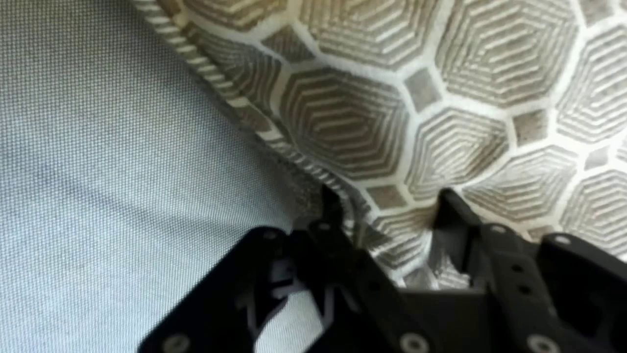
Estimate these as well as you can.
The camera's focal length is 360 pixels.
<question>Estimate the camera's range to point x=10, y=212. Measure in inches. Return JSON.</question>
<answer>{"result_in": 6.3}</answer>
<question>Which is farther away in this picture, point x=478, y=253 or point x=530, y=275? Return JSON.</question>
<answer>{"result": "point x=478, y=253"}</answer>
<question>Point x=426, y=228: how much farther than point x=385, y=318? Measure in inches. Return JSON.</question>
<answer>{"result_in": 2.9}</answer>
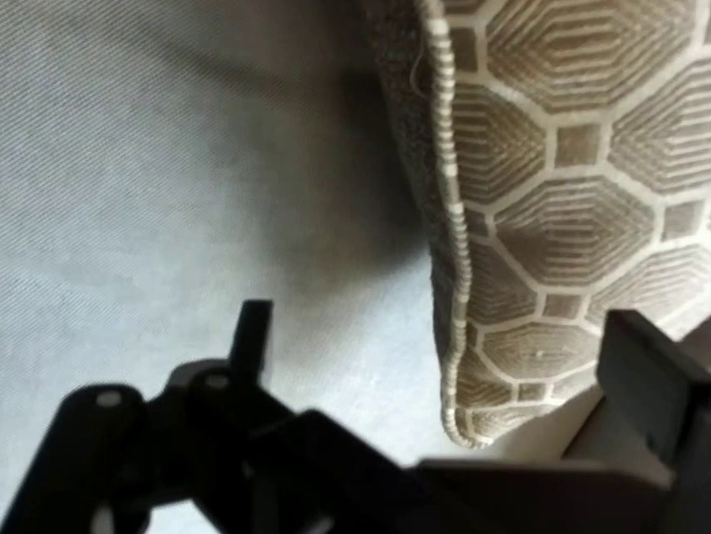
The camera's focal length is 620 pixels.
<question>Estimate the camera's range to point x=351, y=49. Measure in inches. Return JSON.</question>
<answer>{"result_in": 10.4}</answer>
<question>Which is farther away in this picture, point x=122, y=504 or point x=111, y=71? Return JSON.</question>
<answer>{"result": "point x=111, y=71"}</answer>
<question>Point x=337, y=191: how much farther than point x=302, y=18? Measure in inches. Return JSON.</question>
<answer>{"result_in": 1.9}</answer>
